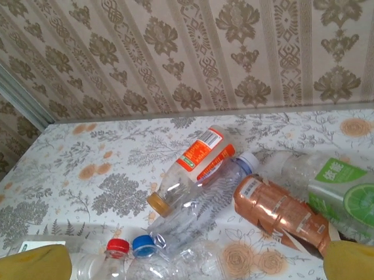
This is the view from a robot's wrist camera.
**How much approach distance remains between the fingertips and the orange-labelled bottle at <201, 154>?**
0.273 meters

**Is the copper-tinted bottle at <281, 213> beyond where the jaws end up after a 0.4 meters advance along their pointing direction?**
no

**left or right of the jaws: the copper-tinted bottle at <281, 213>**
right

